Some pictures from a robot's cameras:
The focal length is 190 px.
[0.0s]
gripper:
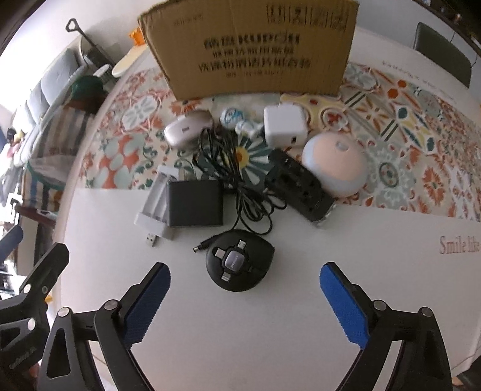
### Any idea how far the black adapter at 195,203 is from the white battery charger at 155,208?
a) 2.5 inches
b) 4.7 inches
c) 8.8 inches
a

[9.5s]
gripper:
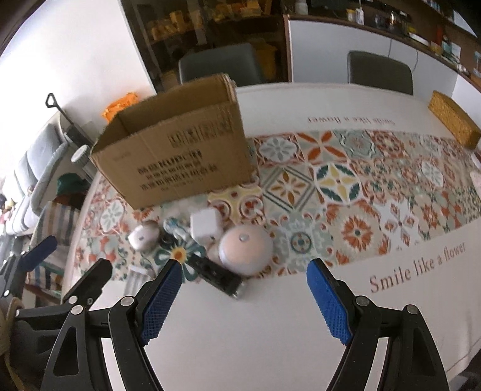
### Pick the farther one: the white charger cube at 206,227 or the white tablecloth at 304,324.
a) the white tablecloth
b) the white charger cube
b

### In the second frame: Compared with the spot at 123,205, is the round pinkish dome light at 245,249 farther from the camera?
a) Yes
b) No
b

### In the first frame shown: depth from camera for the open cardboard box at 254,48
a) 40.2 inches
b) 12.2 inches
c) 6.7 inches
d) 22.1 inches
c

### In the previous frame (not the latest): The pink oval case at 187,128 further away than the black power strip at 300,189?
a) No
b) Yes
b

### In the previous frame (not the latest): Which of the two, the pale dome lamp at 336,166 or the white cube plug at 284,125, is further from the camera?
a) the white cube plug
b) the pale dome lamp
a

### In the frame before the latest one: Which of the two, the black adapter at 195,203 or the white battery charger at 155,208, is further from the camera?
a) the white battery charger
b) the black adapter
a

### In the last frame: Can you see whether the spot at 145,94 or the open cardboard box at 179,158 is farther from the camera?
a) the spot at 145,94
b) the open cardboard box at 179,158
a

